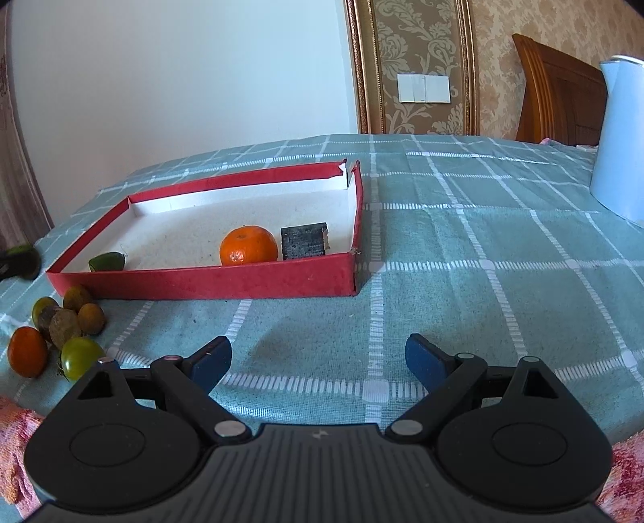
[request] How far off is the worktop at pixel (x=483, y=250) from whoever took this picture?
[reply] 23 cm
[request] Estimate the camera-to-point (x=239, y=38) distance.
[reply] 68 cm
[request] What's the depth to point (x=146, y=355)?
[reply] 18 cm
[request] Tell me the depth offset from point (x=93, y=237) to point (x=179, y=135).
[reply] 52 cm
